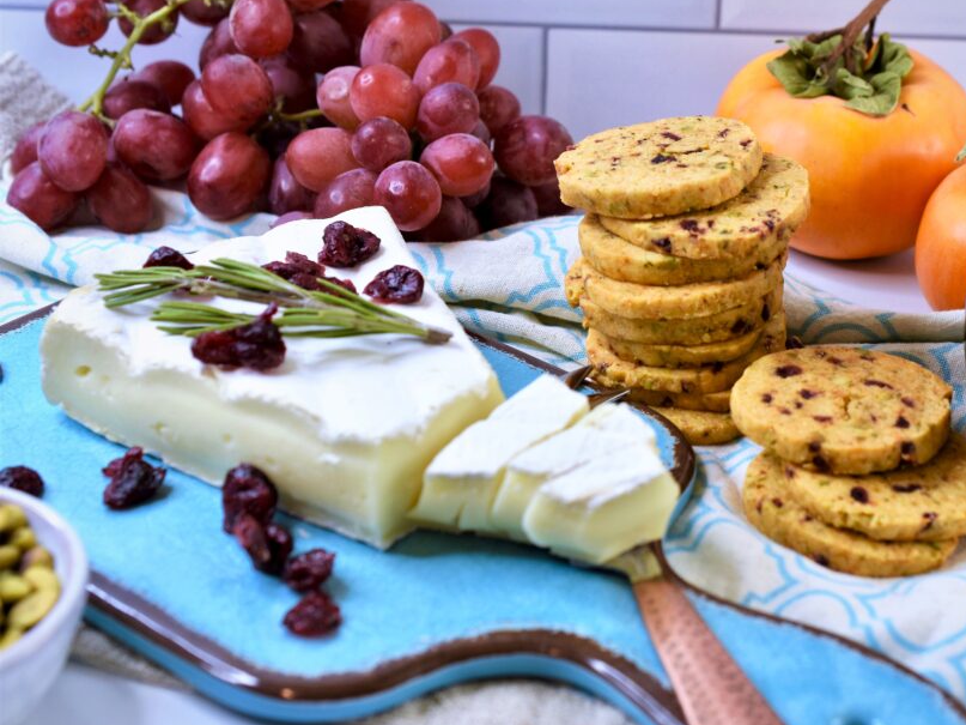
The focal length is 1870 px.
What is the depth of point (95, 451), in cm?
48.9
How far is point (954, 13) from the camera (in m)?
0.672
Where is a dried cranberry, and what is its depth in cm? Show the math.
Position in the image: (243, 345)
Edge pixels: (192, 352), (285, 340)
Size in the image = sqrt((285 - 192)^2 + (352 - 340)^2) = 94 px
Actual size: about 2.3 cm
Depth = focal length * actual size / size in the image = 1870 * 2.3 / 94 = 45.8 cm
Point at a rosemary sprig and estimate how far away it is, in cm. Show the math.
Position in the image: (259, 290)
Edge pixels: (99, 283), (450, 334)
Size in the image = sqrt((450 - 99)^2 + (334 - 283)^2) = 355 px
Actual size: about 9.2 cm
Depth = focal length * actual size / size in the image = 1870 * 9.2 / 355 = 48.5 cm
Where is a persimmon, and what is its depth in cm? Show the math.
Position in the image: (856, 132)
Edge pixels: (805, 38), (915, 240)
Size in the image = sqrt((915 - 805)^2 + (240 - 38)^2) = 230 px
Actual size: about 7.4 cm
Depth = focal length * actual size / size in the image = 1870 * 7.4 / 230 = 60.2 cm
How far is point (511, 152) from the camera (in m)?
0.611
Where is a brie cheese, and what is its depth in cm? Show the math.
Position in the image: (289, 410)
Edge pixels: (46, 362), (483, 417)
Size in the image = sqrt((483 - 46)^2 + (417 - 362)^2) = 440 px
Actual size: about 11.0 cm
Depth = focal length * actual size / size in the image = 1870 * 11.0 / 440 = 46.8 cm
